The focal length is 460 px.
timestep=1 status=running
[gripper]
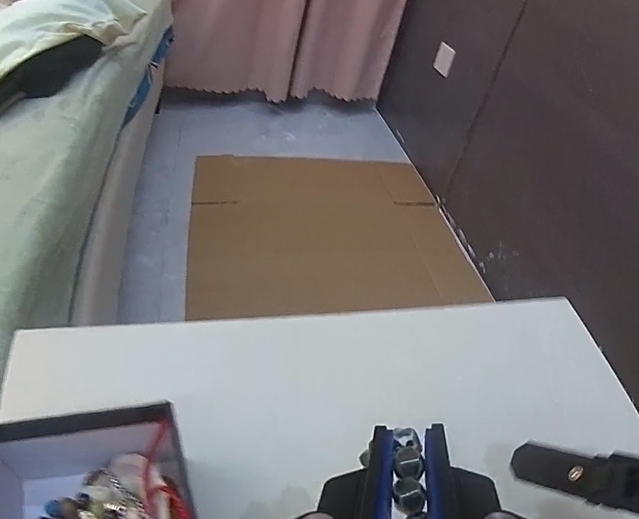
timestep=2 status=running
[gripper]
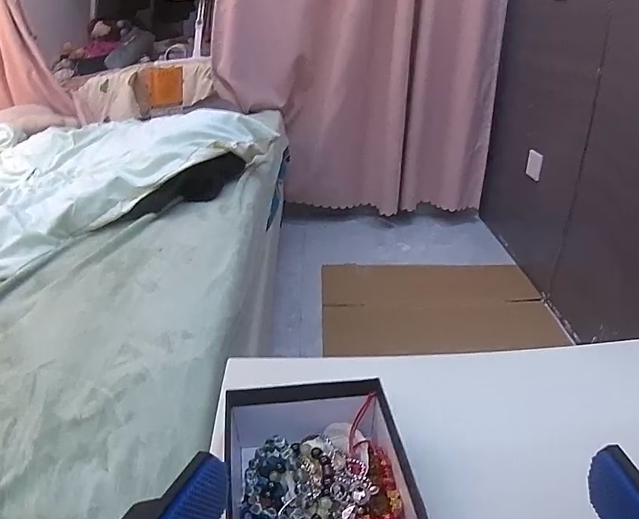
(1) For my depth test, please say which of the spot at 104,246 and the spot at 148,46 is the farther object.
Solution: spot at 148,46
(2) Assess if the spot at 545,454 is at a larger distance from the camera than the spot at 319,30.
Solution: no
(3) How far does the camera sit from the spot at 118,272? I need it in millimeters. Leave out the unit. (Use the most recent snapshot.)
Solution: 579
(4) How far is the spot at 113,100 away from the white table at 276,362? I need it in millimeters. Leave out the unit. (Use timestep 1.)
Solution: 598
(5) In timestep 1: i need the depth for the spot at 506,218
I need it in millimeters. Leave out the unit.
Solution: 997
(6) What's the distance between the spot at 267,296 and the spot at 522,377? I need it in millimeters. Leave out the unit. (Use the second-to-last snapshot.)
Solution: 701
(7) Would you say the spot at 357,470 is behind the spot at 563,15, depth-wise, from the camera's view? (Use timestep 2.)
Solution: no
